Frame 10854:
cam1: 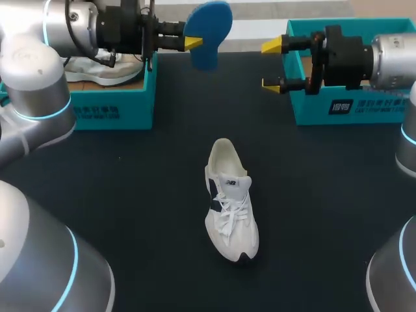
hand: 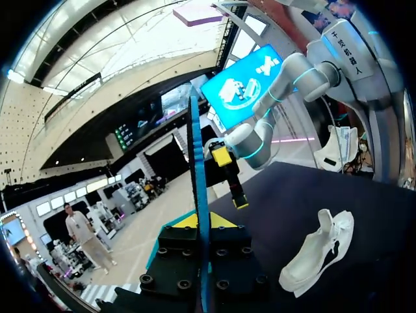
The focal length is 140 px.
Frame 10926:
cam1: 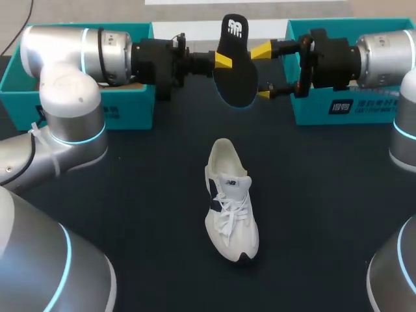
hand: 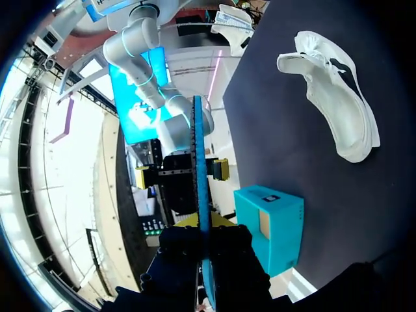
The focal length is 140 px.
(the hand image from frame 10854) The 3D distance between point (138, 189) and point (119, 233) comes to 264 cm.
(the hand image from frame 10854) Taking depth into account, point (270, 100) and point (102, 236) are 558 cm apart.
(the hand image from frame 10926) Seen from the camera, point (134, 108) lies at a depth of 130 cm.
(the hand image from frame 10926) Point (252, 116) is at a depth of 61 cm.
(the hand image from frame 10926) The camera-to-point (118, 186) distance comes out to 503 cm.
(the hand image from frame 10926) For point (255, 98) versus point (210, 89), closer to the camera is point (255, 98).
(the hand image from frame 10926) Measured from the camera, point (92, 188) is 371 cm away.
